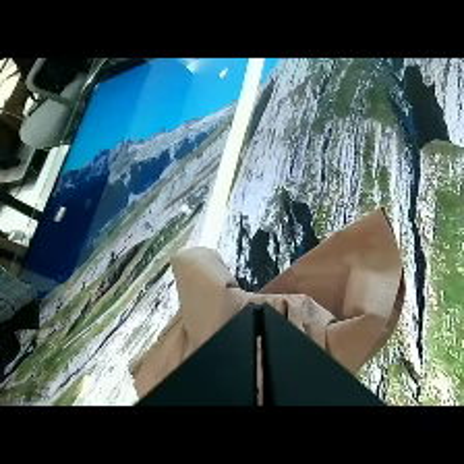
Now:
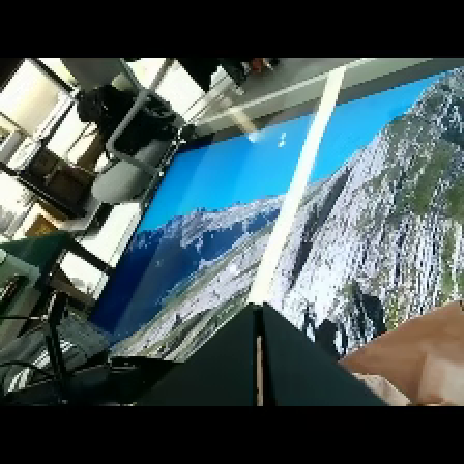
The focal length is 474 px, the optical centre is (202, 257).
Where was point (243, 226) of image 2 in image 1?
[170, 154]
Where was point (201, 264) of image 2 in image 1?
[131, 198]
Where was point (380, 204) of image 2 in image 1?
[305, 111]
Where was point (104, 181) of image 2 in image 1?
[31, 124]
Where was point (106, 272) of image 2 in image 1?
[34, 217]
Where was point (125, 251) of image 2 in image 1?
[52, 193]
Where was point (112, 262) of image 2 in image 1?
[39, 206]
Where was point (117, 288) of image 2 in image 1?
[46, 233]
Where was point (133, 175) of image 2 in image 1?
[60, 114]
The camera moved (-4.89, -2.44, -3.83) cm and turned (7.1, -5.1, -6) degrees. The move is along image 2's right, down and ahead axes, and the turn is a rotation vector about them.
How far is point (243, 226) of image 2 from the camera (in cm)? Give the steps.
Same point in image 1: (170, 154)
Lens distortion: small
Corrected for the turn = (170, 154) rotated by (-7.1, 5.1, 6) degrees = (220, 214)
Shift in x = 220 - 243 = -23 px
Pixels from centre = 220 - 202 = 18 px
Depth = (focal length * move right - pixels from centre * move ahead) / shift = (474 * (-4.89) - 18 * (-3.83)) / (-23) = (-2317.86 - (-68.94)) / (-23) = -2248.92 / (-23) = 97.8 cm
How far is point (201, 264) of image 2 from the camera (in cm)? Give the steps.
Same point in image 1: (131, 198)
Lens distortion: small
Corrected for the turn = (131, 198) rotated by (-7.1, 5.1, 6) degrees = (177, 252)
Shift in x = 177 - 201 = -24 px
Pixels from centre = 177 - 202 = -25 px
Depth = (focal length * move right - pixels from centre * move ahead) / shift = (474 * (-4.89) - (-25) * (-3.83)) / (-24) = (-2317.86 - 95.75) / (-24) = -2413.61 / (-24) = 100.6 cm
